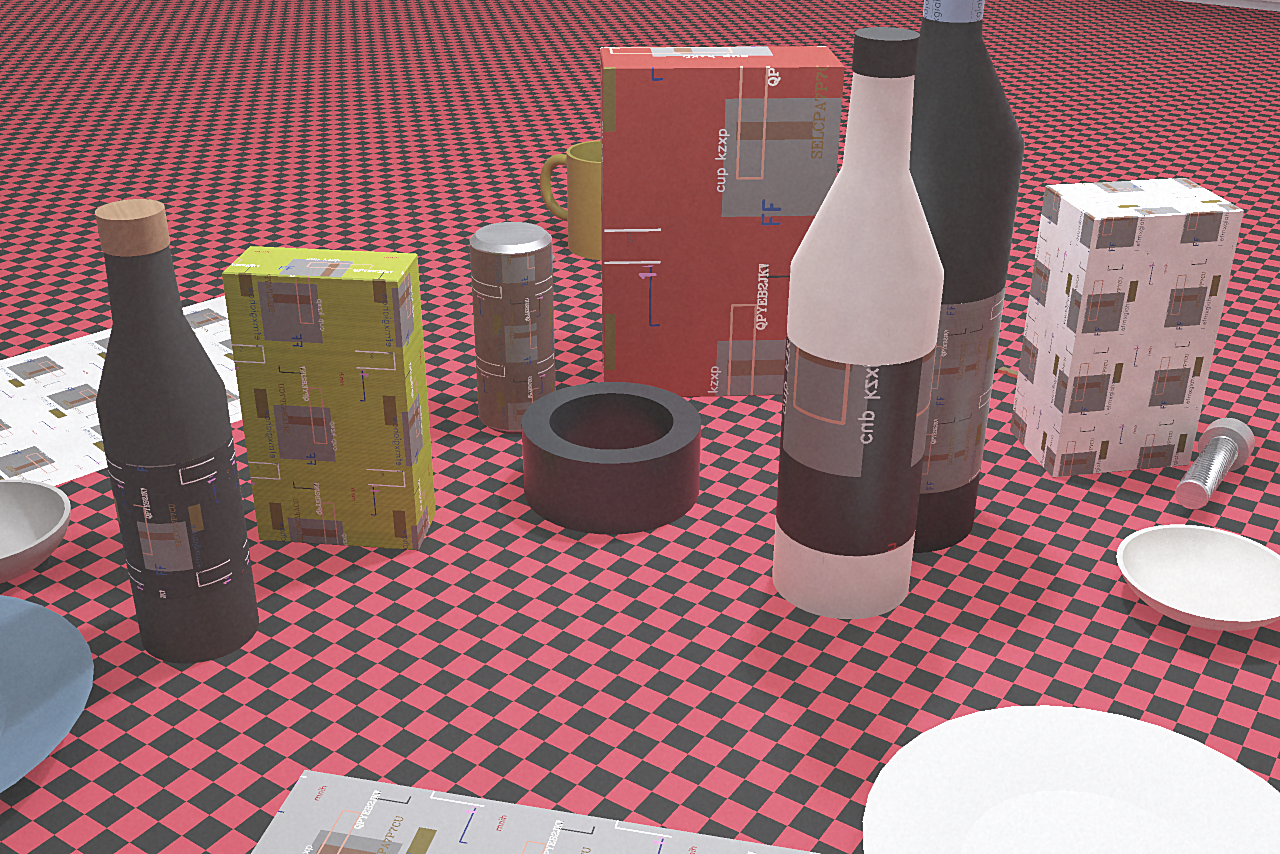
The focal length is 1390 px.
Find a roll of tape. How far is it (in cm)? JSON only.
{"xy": [611, 476], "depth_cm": 80.2}
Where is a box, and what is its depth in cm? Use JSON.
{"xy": [1122, 323], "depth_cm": 84.0}
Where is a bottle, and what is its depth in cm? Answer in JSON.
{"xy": [859, 358], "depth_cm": 67.5}
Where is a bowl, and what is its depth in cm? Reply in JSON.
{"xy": [1203, 576], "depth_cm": 77.7}
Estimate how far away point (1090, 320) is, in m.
0.83
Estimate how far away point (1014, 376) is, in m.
1.02
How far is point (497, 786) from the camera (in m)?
0.63
